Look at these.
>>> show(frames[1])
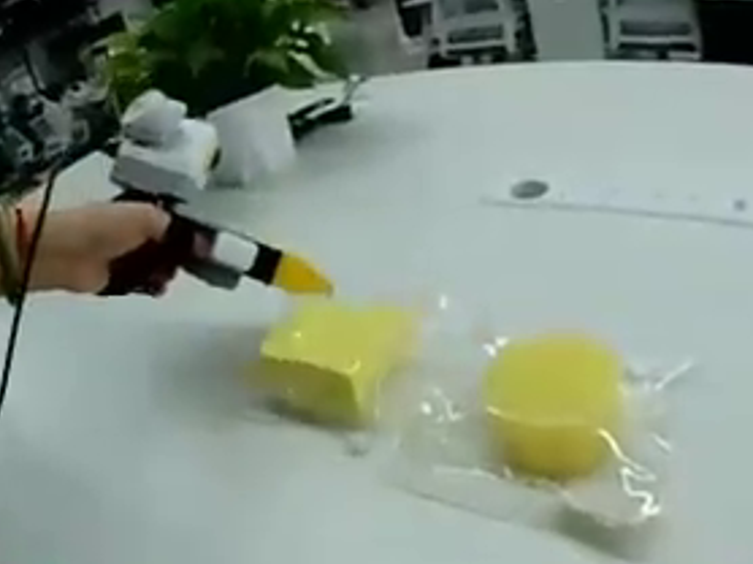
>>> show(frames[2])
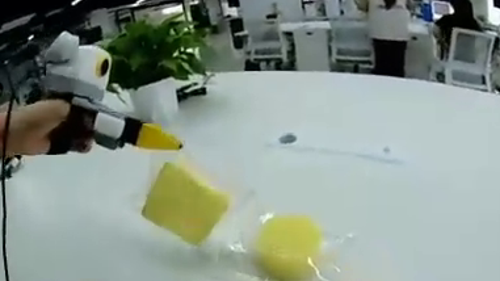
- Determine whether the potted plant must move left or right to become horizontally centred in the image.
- right
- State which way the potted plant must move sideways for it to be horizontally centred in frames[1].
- right
